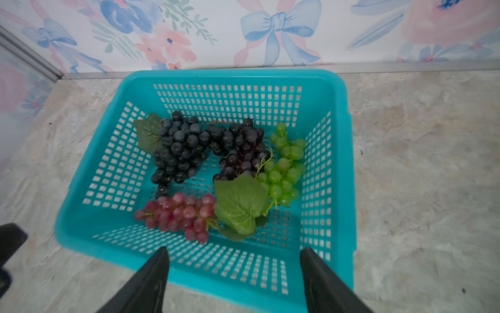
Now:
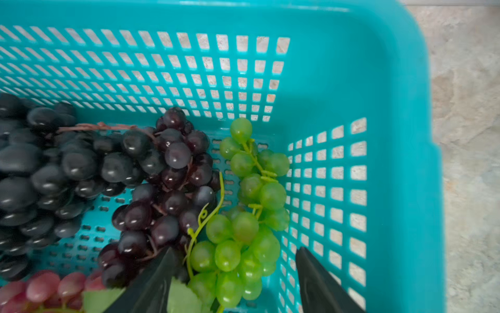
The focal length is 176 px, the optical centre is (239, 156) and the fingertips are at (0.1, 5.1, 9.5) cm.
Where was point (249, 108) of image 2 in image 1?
[285, 118]
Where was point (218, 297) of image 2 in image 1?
[270, 193]
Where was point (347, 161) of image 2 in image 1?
[326, 135]
